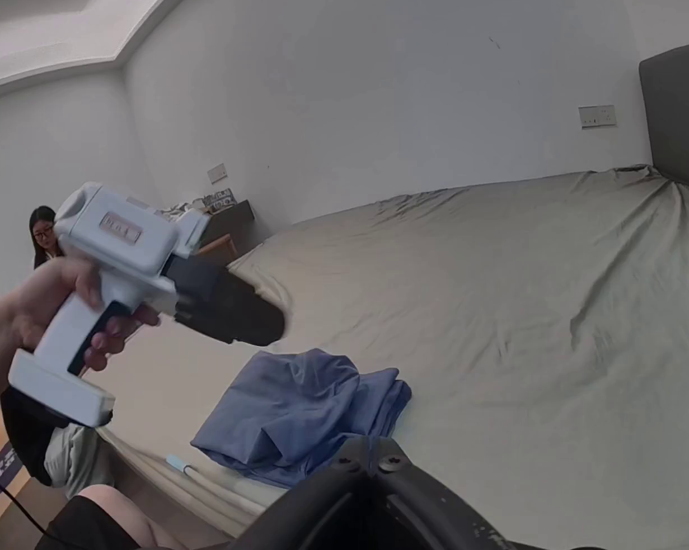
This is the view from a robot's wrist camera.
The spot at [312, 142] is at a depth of 1.657m.
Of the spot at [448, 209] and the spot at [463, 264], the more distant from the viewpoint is the spot at [448, 209].
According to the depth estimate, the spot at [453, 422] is 0.305m from the camera.
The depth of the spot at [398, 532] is 0.062m.
